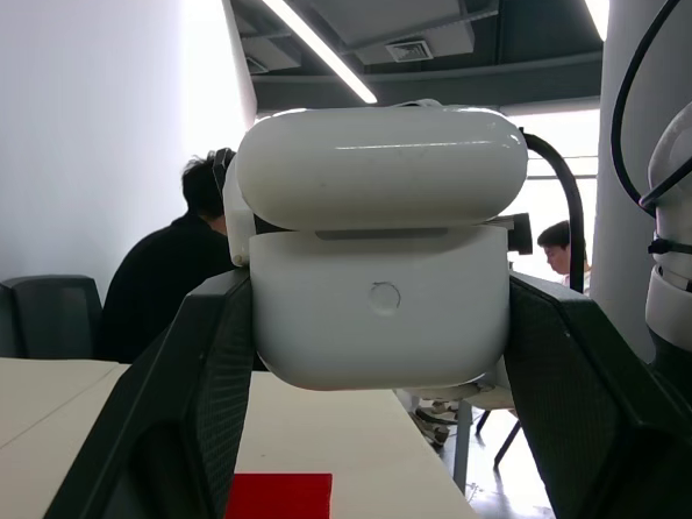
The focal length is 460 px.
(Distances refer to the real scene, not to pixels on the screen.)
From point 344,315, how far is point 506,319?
0.03 m

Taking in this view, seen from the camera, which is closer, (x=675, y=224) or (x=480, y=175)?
(x=480, y=175)

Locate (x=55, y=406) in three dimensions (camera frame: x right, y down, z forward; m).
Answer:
(-0.327, 0.166, 0.512)

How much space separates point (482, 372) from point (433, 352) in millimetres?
11

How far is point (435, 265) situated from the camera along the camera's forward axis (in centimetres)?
8.5

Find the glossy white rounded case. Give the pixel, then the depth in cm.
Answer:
(383, 265), 8.6 cm

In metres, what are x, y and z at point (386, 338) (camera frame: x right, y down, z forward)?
(0.007, 0.015, 0.086)

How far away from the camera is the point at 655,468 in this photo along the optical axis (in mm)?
61

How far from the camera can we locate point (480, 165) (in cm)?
7.4

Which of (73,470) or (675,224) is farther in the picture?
(675,224)

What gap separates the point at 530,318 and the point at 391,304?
2.5cm

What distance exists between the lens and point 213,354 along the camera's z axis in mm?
67

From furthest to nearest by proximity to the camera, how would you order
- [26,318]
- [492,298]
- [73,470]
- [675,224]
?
[26,318] → [675,224] → [492,298] → [73,470]

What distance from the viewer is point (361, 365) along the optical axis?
86 millimetres

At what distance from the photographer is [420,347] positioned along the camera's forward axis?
0.281ft

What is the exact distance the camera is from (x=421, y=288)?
8.5 centimetres

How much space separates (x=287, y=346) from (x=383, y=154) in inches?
1.55

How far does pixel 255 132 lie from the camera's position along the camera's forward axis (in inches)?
3.02
